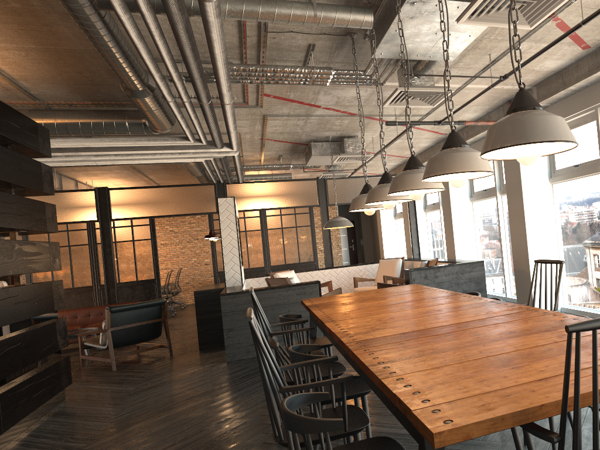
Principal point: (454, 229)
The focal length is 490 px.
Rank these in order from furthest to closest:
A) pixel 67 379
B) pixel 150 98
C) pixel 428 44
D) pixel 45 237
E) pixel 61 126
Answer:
pixel 45 237 → pixel 61 126 → pixel 67 379 → pixel 150 98 → pixel 428 44

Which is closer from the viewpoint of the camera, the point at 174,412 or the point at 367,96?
the point at 174,412

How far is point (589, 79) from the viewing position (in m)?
5.58

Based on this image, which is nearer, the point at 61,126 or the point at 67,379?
the point at 67,379

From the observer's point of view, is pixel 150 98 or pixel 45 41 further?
pixel 150 98

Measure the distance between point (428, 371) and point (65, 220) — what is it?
981 centimetres

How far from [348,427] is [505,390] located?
39.9 inches

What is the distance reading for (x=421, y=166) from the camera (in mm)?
2988

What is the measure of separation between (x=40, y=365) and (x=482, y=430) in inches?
198

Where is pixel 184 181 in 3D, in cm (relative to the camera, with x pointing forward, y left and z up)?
(1153, 638, 113)

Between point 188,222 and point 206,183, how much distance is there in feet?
14.5

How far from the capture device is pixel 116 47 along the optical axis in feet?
11.2

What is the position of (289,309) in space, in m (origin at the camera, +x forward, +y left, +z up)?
(6.15, 2.09, -1.01)

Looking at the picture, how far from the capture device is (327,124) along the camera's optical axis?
7.38 metres

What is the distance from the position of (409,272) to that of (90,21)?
4.52 meters

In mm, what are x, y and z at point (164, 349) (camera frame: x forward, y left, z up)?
(7123, 4236, -1748)

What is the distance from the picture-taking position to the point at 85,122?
5.25 m

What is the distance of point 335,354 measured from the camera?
5686mm

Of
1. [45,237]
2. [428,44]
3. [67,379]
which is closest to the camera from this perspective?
[428,44]

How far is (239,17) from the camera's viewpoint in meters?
3.21

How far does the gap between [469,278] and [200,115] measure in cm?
419

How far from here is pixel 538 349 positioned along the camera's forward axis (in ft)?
6.38

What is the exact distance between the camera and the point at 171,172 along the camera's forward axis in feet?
33.2
